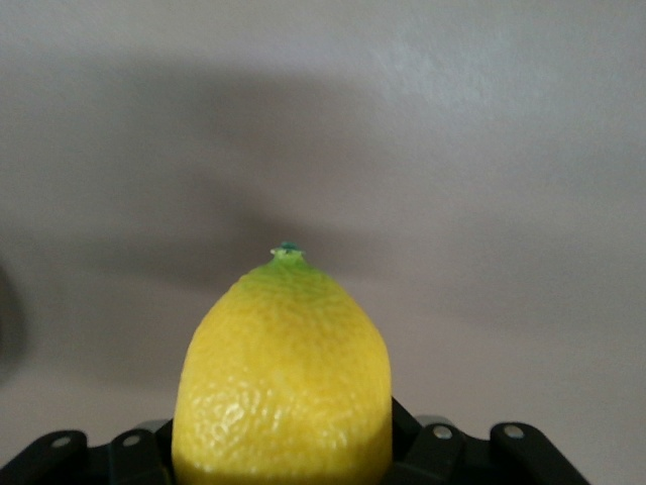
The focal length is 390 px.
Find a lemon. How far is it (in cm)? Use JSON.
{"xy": [284, 394], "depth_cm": 8.6}
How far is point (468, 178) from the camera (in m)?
0.255
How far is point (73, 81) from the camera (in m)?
0.246
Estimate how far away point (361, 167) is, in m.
0.256
